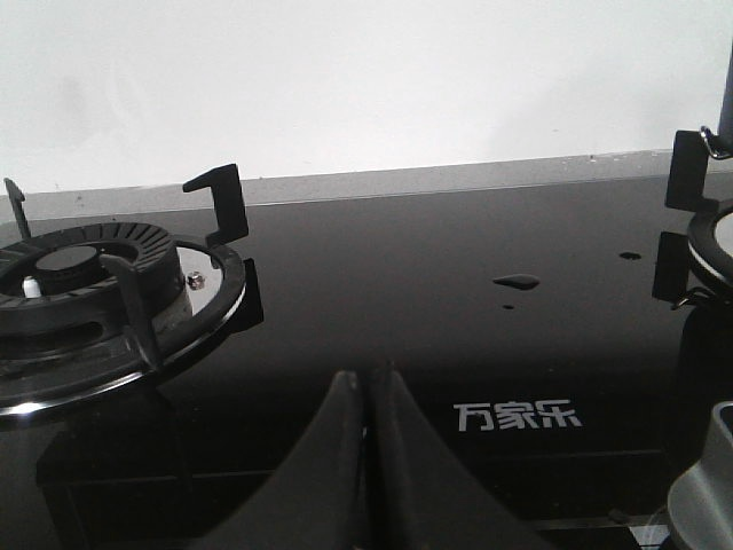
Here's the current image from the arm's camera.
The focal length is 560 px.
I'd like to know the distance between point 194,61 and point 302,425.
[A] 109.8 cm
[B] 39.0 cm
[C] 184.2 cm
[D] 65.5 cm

[B] 39.0 cm

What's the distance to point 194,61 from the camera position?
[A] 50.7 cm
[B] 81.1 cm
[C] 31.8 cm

[A] 50.7 cm

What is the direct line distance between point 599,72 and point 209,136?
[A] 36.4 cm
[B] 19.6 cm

[A] 36.4 cm

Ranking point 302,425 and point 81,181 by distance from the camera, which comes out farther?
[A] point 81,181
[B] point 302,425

[A] point 81,181

